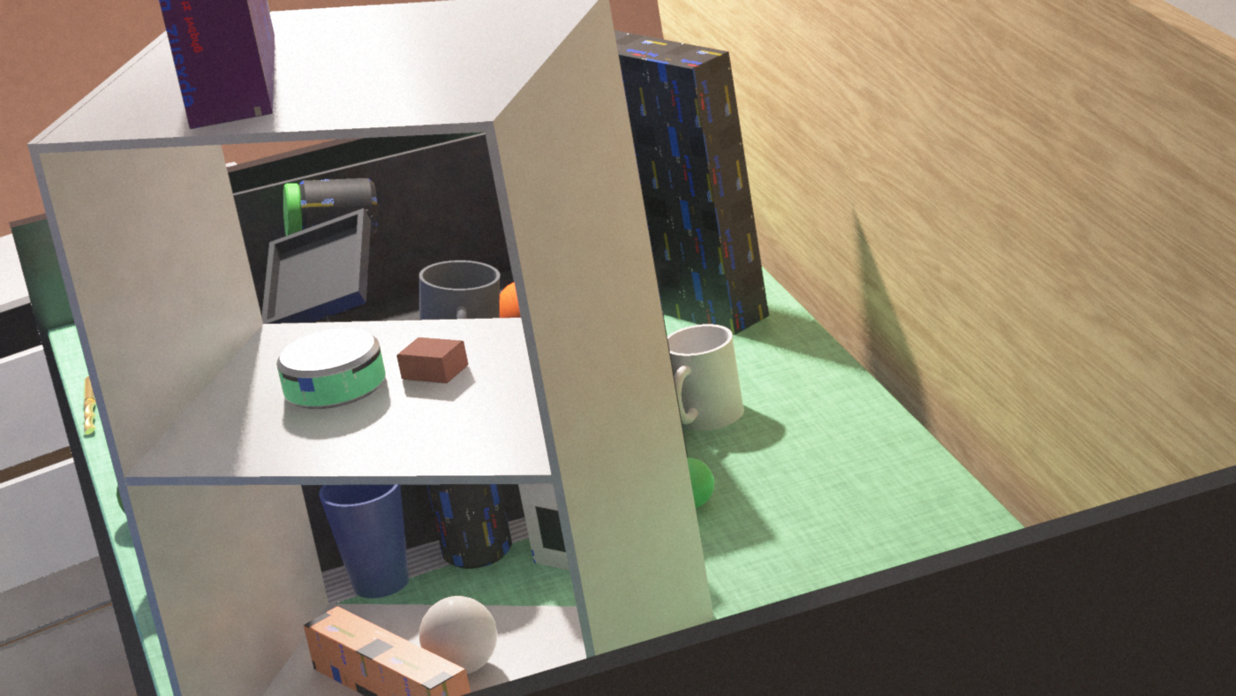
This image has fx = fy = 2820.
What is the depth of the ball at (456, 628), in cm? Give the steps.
Physical size ≈ 6.4 cm
Edge pixels: (427, 612), (493, 649)
Size in pixels = √((493 - 427)² + (649 - 612)²) = 76 px
Depth = focal length × physical size / size in pixels = 2820 × 6.4 / 76 = 237.5 cm
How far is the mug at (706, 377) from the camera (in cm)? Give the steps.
Physical size ≈ 10.8 cm
Edge pixels: (698, 325), (715, 428)
Size in pixels = √((715 - 698)² + (428 - 325)²) = 104 px
Depth = focal length × physical size / size in pixels = 2820 × 10.8 / 104 = 292.8 cm
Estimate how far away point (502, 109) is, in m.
1.996
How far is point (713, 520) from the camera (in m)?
2.604
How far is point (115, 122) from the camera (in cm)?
211.3
